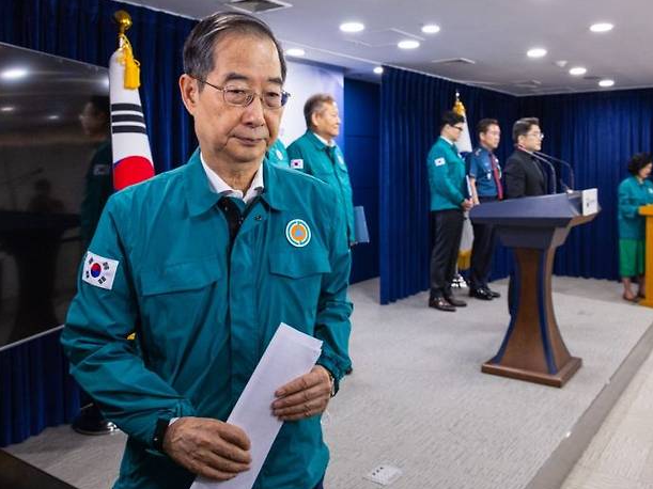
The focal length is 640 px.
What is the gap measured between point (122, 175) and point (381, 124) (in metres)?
3.36

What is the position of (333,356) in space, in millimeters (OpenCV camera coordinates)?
(13, 198, 1143)

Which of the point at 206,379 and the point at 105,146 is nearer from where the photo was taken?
the point at 206,379

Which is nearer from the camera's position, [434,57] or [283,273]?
[283,273]

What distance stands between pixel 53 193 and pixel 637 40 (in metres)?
4.04

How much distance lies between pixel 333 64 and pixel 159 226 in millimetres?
4901

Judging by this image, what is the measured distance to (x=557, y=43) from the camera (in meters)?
4.58

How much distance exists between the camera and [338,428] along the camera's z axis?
112 inches

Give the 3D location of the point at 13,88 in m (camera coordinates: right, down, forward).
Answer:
(-1.00, -0.50, 2.06)

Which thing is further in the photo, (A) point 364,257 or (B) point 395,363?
(A) point 364,257

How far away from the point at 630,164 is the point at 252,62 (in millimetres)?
5700

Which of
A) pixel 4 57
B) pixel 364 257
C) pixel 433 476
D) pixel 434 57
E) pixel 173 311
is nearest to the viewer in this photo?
pixel 173 311

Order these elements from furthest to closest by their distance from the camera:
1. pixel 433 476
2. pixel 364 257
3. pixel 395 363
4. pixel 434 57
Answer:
pixel 364 257 > pixel 434 57 > pixel 395 363 > pixel 433 476

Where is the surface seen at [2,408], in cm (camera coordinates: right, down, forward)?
(-138, 70, 277)

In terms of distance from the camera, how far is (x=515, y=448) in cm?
264

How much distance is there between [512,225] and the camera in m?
3.38

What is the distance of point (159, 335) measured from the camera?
40.0 inches

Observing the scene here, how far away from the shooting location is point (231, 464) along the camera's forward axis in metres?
0.96

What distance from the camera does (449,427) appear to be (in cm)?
287

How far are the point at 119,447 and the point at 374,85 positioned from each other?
506 centimetres

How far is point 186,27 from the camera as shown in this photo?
12.0ft

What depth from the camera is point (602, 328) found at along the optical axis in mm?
4576

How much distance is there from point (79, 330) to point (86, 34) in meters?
2.48
